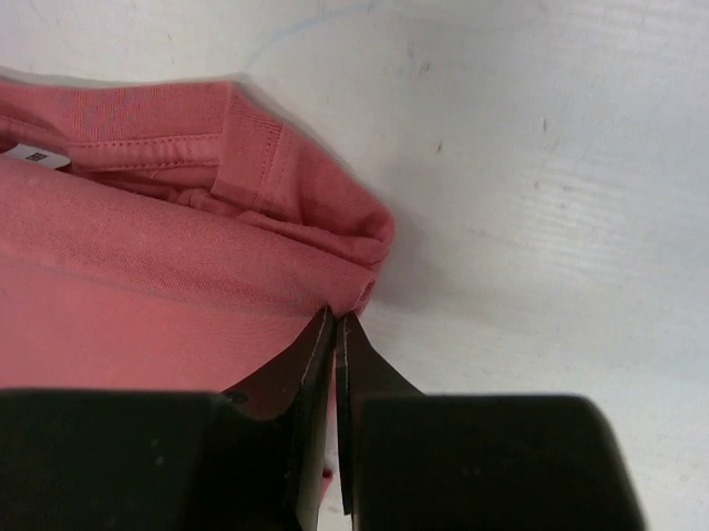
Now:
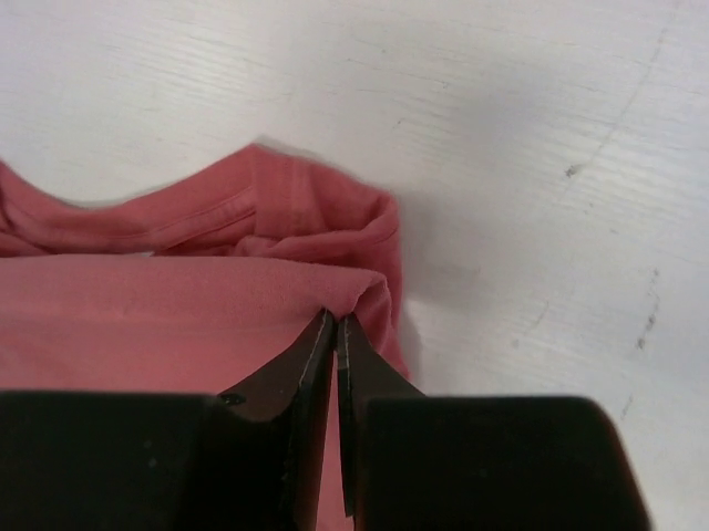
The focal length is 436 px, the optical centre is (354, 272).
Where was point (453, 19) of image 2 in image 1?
out of view
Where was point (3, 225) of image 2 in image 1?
out of view
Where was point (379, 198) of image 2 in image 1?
moved
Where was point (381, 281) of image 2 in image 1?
moved
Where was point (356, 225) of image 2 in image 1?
moved
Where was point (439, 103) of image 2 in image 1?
out of view
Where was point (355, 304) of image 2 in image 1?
moved
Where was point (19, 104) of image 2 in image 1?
out of view
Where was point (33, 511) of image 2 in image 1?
on the gripper
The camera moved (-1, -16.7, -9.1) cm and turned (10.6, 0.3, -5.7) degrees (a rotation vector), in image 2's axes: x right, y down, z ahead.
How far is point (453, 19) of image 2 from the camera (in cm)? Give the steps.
Same point in image 1: out of view, so can't triangulate
Depth by eye ~ 15.3 cm
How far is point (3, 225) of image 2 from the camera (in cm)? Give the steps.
Same point in image 1: out of view, so can't triangulate
Depth by eye ~ 23.3 cm
